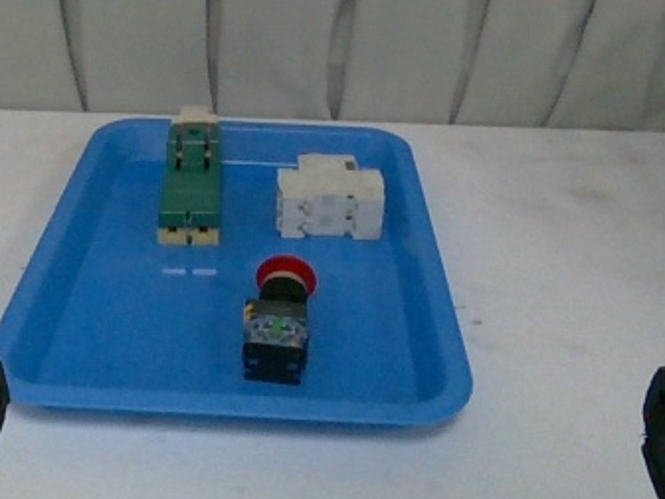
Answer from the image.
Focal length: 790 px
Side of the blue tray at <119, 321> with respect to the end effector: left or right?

The lateral correction needed for the blue tray at <119, 321> is to the left.

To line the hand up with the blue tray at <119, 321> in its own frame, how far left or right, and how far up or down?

Aligning the claw with the blue tray at <119, 321> in the gripper's frame takes 0.084 meters left and 0.249 meters down.

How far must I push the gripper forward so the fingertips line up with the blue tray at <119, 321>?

The gripper's remaining advance to be level with the blue tray at <119, 321> is 0.313 meters.

